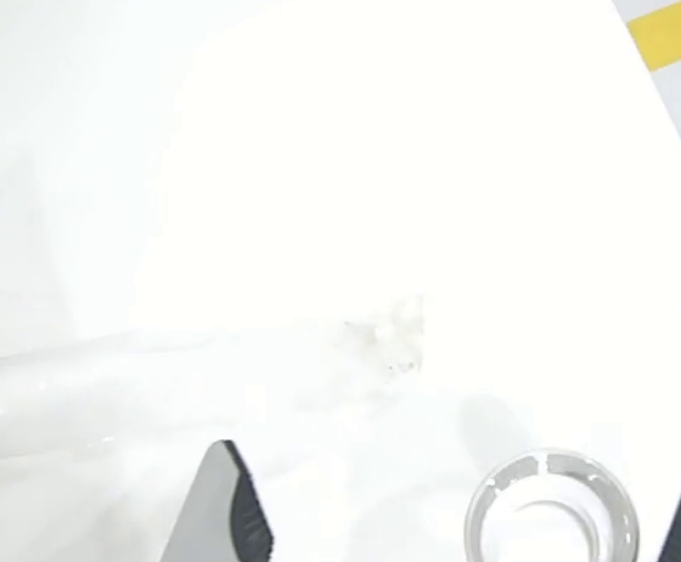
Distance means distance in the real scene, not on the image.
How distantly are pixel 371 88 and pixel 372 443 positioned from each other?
15.9 centimetres

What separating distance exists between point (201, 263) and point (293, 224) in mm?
46

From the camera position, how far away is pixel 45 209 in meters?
0.333

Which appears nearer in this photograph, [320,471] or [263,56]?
[320,471]

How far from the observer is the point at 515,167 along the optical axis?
9.87 inches

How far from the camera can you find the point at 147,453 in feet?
0.899

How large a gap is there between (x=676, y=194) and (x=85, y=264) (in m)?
0.267

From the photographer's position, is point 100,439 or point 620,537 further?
point 100,439

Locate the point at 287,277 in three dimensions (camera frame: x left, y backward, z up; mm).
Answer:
(24, -274, -3)

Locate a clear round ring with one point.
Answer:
(555, 541)

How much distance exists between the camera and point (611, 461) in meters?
0.199

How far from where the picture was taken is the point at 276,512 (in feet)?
0.799

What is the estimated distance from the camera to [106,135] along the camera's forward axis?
332mm

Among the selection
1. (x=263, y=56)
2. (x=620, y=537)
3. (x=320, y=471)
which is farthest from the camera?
(x=263, y=56)

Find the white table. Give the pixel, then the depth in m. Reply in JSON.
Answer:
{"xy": [345, 127], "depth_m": 0.286}

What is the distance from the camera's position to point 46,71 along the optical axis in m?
0.359

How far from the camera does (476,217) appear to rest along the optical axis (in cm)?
25.0

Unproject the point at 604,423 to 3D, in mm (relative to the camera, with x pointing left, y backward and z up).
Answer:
(-97, -204, -55)

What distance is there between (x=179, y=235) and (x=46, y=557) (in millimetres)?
154
